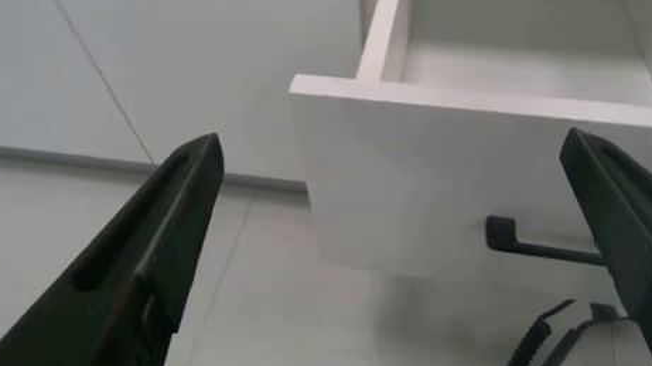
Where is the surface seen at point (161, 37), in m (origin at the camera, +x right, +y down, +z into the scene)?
(-0.206, -0.184, 0.592)

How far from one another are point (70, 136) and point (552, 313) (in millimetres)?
838

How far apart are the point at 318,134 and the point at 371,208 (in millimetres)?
79

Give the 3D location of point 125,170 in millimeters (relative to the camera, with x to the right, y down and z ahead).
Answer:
(-386, -26, 922)

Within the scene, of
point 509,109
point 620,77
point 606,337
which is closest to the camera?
point 509,109

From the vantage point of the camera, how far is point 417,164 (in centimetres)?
28.7

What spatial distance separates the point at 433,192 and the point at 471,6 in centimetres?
40.8

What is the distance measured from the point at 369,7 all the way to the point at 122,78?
1.231 ft

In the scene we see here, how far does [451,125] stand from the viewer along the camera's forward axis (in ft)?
0.841

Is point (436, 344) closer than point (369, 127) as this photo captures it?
No

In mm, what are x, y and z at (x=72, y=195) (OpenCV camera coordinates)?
(-488, 24, 931)

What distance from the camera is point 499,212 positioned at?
1.013 ft

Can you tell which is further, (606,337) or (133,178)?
(133,178)

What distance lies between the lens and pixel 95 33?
0.609m

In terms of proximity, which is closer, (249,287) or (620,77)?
(620,77)

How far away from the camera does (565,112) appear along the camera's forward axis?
0.235m

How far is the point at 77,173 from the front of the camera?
96.5 cm

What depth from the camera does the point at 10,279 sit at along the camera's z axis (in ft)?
2.737

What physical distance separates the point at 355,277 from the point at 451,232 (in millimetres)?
459

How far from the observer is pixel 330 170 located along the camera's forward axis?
1.003 ft

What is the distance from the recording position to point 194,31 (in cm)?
57.5

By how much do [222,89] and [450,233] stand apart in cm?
41.7

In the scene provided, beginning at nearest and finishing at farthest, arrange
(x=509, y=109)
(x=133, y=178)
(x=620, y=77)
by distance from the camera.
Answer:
(x=509, y=109) < (x=620, y=77) < (x=133, y=178)
